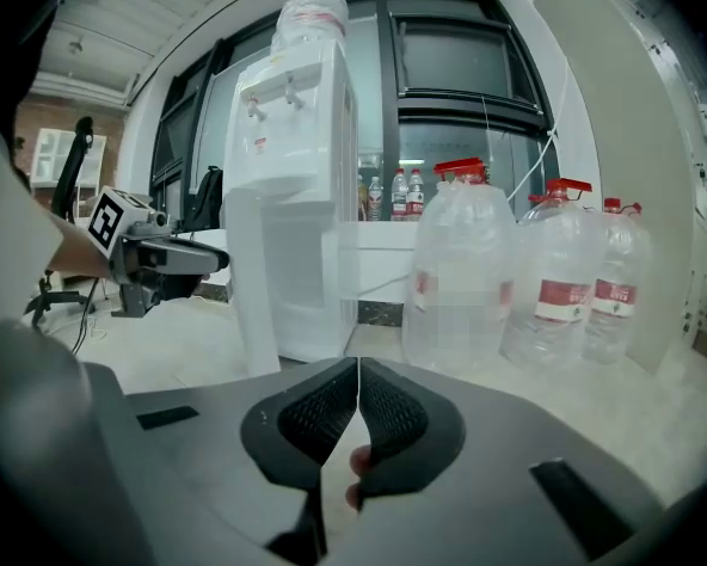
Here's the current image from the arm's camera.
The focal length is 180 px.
The point at (x=223, y=189) has a depth from the camera of thirty-seven centimetres.
The dispenser at (x=290, y=149) and the point at (x=327, y=404) sit about forty-six centimetres from each other.
Of the two, the point at (x=327, y=404) and the dispenser at (x=290, y=149), the farther is the dispenser at (x=290, y=149).
Along the camera's viewing axis, the point at (x=281, y=190) is thirty-two centimetres out.
